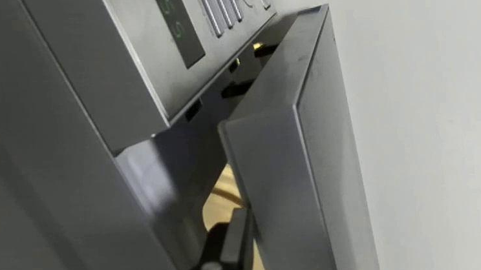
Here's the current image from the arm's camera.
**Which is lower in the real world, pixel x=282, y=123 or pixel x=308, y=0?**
pixel x=308, y=0

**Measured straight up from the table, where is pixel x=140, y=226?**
254mm

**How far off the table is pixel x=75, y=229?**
254mm

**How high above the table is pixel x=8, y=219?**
254mm

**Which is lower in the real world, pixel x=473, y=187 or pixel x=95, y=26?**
pixel x=473, y=187

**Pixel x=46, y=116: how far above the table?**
254mm

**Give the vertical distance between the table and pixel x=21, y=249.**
254mm

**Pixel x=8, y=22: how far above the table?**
254mm

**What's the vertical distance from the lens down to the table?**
379mm

